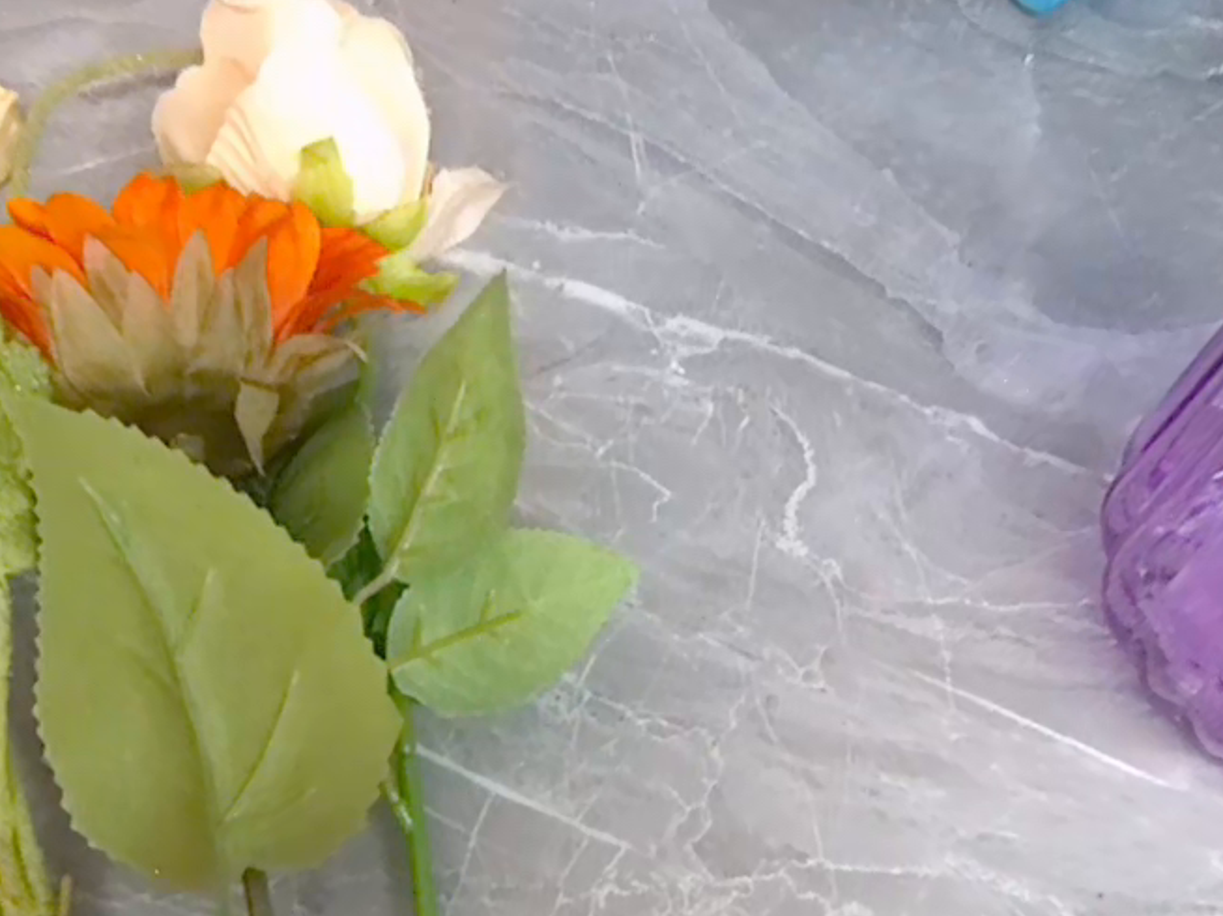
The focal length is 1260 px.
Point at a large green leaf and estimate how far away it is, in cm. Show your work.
Location: (496, 619)
Endpoints: (477, 552), (547, 688)
Apparent size = sqrt((547 - 477)^2 + (688 - 552)^2) = 153 px
Real size ≈ 3.1 cm
Distance = focal length * real size / apparent size = 1260 * 3.1 / 153 = 25.5 cm
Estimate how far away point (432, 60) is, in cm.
37.8
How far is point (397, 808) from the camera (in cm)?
26.6
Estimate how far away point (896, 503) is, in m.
0.322
